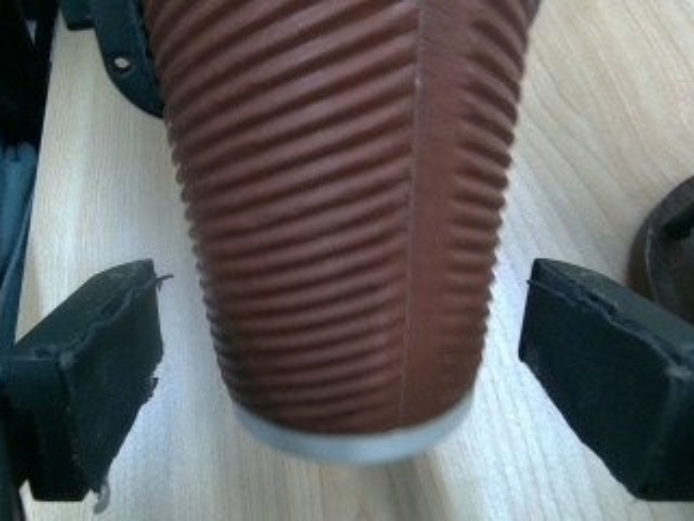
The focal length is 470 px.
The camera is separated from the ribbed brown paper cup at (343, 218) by 0.073 m.
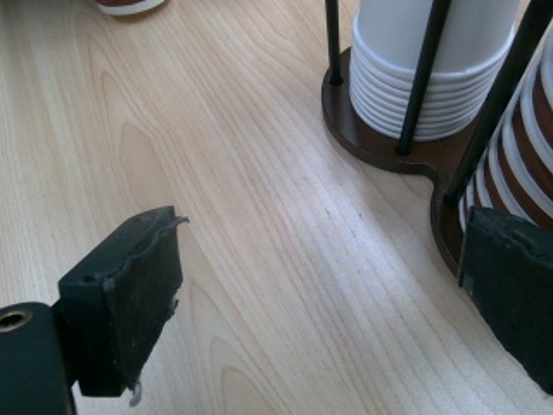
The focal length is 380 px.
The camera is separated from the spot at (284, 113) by 0.241 m.
